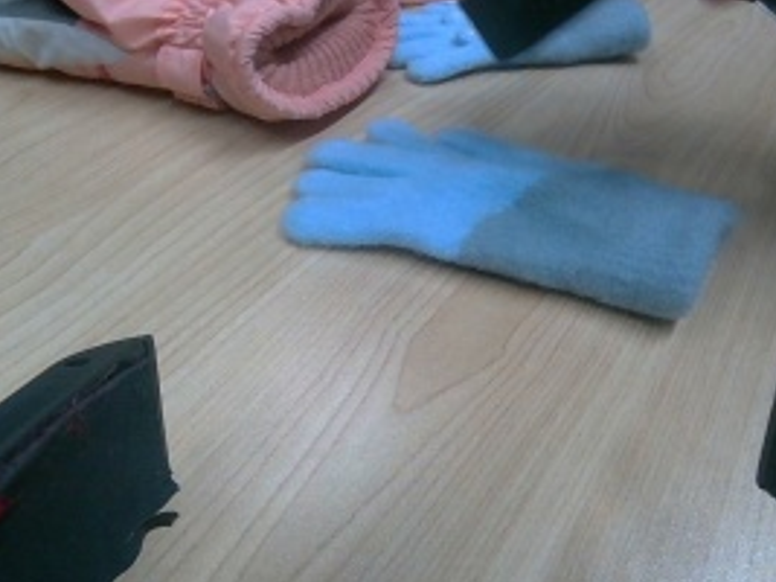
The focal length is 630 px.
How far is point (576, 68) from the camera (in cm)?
30.0
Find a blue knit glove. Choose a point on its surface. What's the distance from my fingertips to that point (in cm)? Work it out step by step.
Where the fingertips would meet: at (457, 385), depth ≈ 11.4 cm
Blue knit glove: at (518, 213), depth ≈ 19.1 cm
Ahead = object depth - fingertip depth = 19.1 - 11.4 = 7.7 cm
Right of the fingertips ≈ 2.5 cm
Down from the fingertips ≈ -4.7 cm
Total distance = √(ahead² + right² + down²) = √(7.7² + 2.5² + (-4.7)²) = 9.4 cm
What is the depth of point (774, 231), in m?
0.211
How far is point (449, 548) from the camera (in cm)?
12.9
